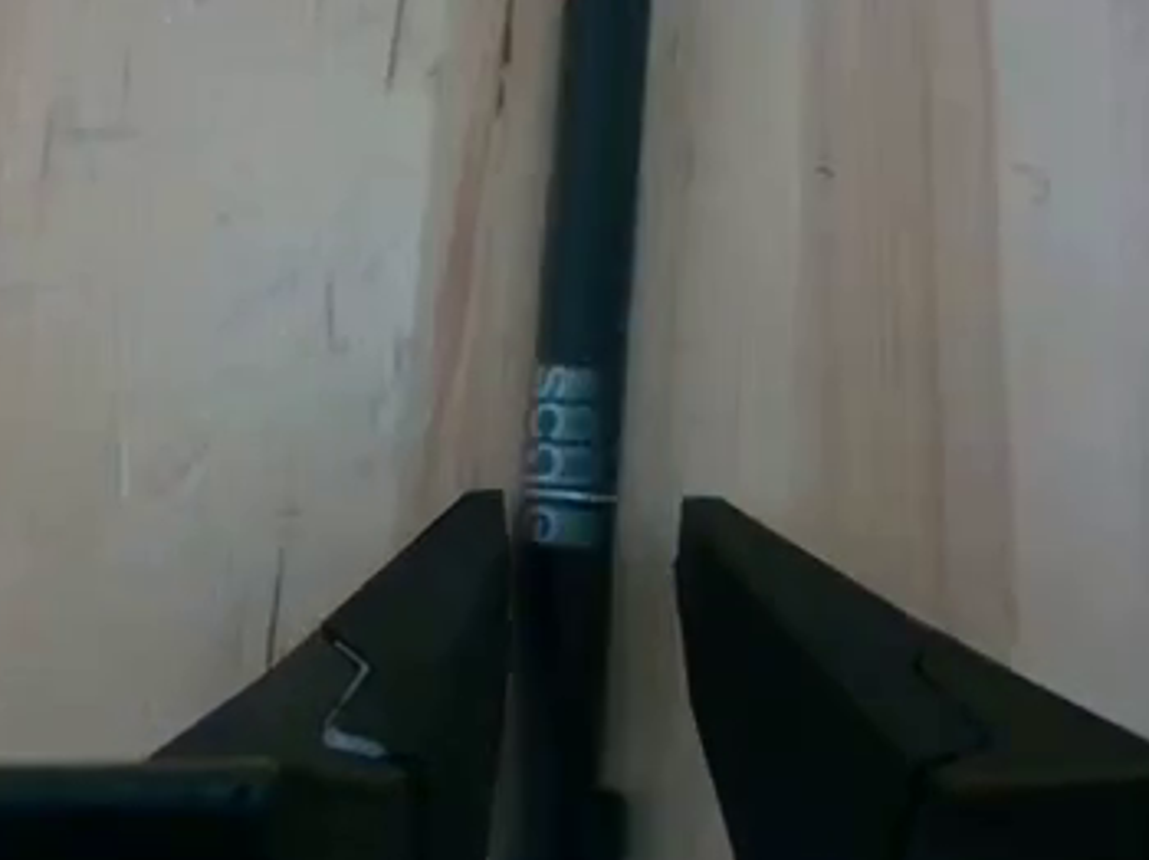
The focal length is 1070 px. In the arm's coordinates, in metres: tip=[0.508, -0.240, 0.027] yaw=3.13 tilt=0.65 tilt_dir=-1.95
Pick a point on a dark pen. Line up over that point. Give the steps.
Dark pen: pixel (576, 247)
Where the gripper would land: (593, 540)
Offset right in the picture: about -0.003 m
Offset up in the picture: about 0.029 m
Picture right, in the arm's axes = (cos(yaw), sin(yaw)) = (cos(3.13), sin(3.13)) = (-1.000, 0.012)
Picture up, in the arm's axes = (-sin(yaw), cos(yaw)) = (-0.012, -1.000)
Move = offset right * picture right + offset up * picture up = -0.003 * (-1.000, 0.012) + 0.029 * (-0.012, -1.000) = (0.003, -0.029) m
Target = tip + move = (0.508, -0.240) + (0.003, -0.029) = (0.511, -0.269) m
Distance to move = sqrt(0.003^2 + (-0.029)^2) = 0.029 m
Lined up before the move (within 0.02 m)? 0.029 >= 0.02, so no
